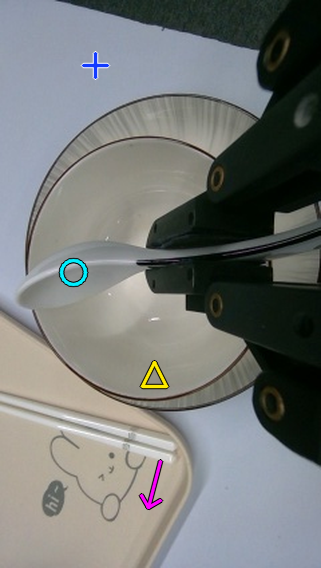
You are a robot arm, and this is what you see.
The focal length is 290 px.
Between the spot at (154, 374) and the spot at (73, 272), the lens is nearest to the spot at (73, 272).
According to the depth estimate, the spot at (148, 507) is 0.203 m from the camera.
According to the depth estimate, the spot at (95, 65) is 0.219 m from the camera.
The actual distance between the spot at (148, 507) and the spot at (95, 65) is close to 0.325 m.
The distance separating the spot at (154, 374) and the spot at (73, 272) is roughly 0.064 m.
